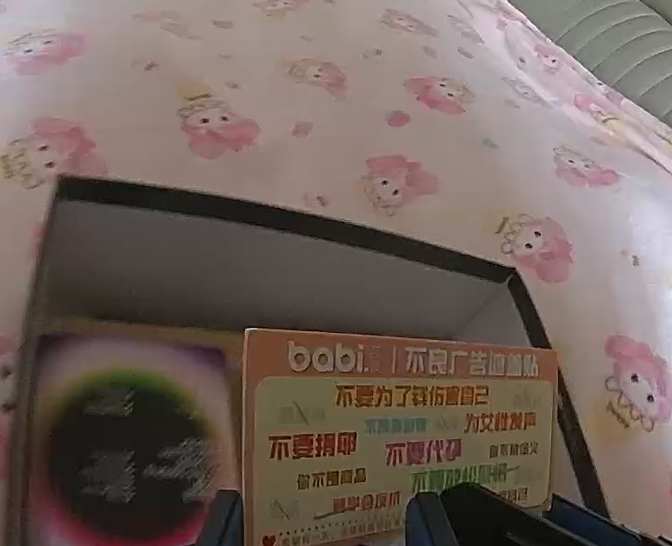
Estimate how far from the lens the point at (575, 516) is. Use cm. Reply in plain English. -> 14.9 centimeters from the camera.
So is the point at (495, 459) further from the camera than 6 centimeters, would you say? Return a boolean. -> true
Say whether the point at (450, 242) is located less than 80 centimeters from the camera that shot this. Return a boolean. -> true
